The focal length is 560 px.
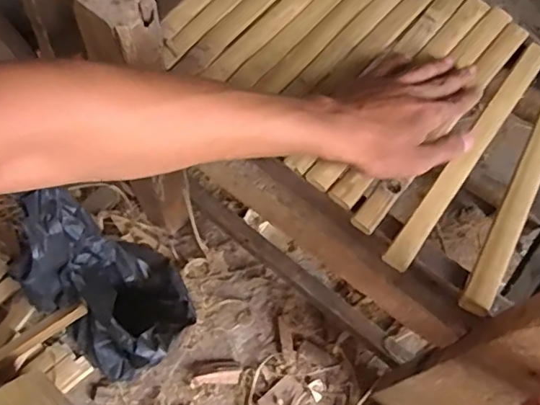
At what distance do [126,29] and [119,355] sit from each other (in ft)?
1.396

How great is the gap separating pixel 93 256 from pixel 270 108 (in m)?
0.320

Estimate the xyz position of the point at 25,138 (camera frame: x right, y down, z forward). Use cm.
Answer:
(-12.5, -3.3, 28.1)

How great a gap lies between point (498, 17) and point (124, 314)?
517 mm

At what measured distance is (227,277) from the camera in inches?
30.51

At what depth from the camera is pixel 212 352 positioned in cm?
72.6

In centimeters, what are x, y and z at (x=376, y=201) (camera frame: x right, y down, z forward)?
(8.9, -0.1, 47.5)

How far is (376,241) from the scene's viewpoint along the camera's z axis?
1.548ft

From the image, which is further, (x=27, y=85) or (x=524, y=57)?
(x=524, y=57)

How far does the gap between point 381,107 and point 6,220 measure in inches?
22.03

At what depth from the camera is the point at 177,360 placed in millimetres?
716

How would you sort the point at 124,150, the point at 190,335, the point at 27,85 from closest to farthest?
1. the point at 27,85
2. the point at 124,150
3. the point at 190,335

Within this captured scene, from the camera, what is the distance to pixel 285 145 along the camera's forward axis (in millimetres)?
400

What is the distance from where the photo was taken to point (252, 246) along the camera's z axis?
71.5 centimetres

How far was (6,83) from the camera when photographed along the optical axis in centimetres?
27.3

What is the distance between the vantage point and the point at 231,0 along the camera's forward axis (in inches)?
21.95

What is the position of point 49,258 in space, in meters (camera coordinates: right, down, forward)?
(-0.218, 0.055, 0.545)

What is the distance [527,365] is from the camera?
1.265 feet

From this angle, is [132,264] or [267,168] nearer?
[267,168]

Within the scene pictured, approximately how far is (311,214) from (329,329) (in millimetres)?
278

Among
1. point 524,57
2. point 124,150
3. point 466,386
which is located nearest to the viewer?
point 124,150

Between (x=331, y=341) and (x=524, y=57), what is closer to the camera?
(x=524, y=57)

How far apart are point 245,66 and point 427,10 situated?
0.196 metres
